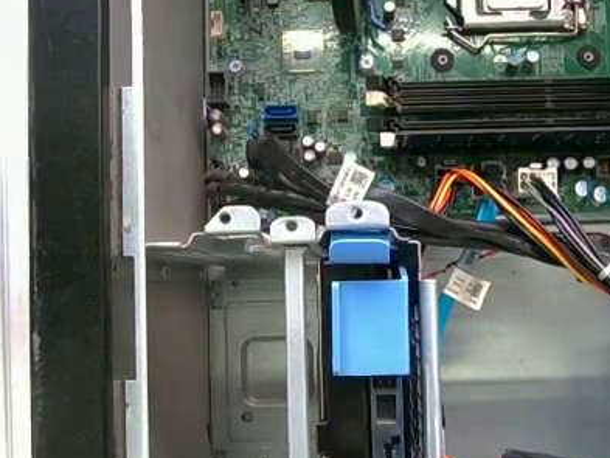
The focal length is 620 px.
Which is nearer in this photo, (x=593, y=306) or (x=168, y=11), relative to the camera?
(x=168, y=11)

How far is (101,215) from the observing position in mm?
158

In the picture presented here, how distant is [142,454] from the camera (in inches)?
6.23

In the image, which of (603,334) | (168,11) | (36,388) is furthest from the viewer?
(603,334)

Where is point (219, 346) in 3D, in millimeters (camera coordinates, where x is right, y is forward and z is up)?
(-44, 323, -61)

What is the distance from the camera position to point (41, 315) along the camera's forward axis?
0.157 metres

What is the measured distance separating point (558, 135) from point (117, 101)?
201 millimetres

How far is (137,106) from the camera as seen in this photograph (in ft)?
0.549

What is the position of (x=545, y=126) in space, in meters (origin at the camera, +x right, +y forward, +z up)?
(0.118, 0.293, 0.050)

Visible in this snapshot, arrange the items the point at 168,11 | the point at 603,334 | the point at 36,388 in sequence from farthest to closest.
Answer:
the point at 603,334
the point at 168,11
the point at 36,388

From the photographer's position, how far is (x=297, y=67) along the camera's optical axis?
31.7cm

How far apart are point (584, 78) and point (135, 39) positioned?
22.5 centimetres

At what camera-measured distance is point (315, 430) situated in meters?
0.169

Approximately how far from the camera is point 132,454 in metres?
0.158

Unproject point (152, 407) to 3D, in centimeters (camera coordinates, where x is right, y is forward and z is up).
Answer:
(-5.5, 22.5, -6.5)

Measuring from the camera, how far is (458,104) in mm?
299

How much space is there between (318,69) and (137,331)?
7.65 inches

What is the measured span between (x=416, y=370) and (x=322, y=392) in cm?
2.8

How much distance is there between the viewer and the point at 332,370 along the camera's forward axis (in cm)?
16.7

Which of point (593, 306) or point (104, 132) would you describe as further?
point (593, 306)

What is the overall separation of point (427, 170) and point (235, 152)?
9.7 centimetres

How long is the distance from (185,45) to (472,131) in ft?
0.447

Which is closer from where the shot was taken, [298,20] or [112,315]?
[112,315]
